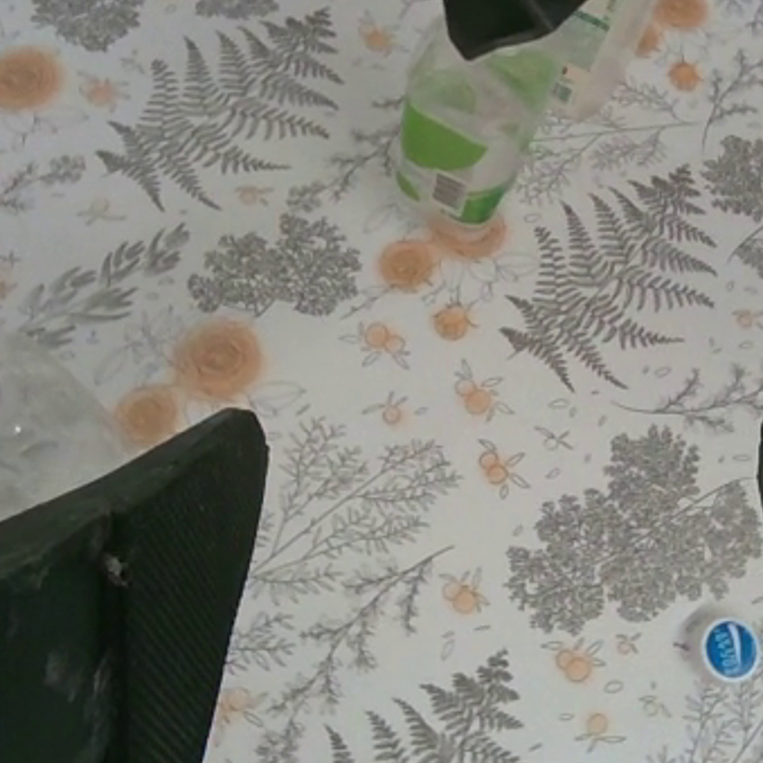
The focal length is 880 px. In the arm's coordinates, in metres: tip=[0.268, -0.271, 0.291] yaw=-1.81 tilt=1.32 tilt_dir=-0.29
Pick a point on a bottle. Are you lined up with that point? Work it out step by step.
Bottle: pixel (471, 111)
Going straight down, the gripper lands at: (410, 619)
Offset right in the image ≈ 0.008 m
Offset up in the image ≈ 0.186 m
Image right, in the arm's axes = (cos(yaw), sin(yaw)) = (cos(-1.81), sin(-1.81)) = (-0.237, -0.972)
Image up, in the arm's axes = (-sin(yaw), cos(yaw)) = (0.972, -0.237)
Move = offset right × image right + offset up × image up = 0.008 × (-0.237, -0.972) + 0.186 × (0.972, -0.237) = (0.179, -0.052) m
New position = tip + move = (0.268, -0.271) + (0.179, -0.052) = (0.447, -0.323) m
Length of the move = √(0.179² + (-0.052)²) = 0.186 m
Lined up (within 0.02 m)? 0.186 ≥ 0.02, so no
